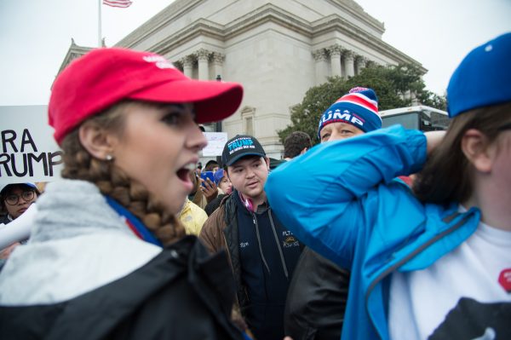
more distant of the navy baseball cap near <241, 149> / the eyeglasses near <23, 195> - The eyeglasses.
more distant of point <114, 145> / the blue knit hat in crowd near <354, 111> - The blue knit hat in crowd near <354, 111>.
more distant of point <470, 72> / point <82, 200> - Point <470, 72>.
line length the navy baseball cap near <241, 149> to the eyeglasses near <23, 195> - 109 cm.
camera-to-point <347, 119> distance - 121 cm.
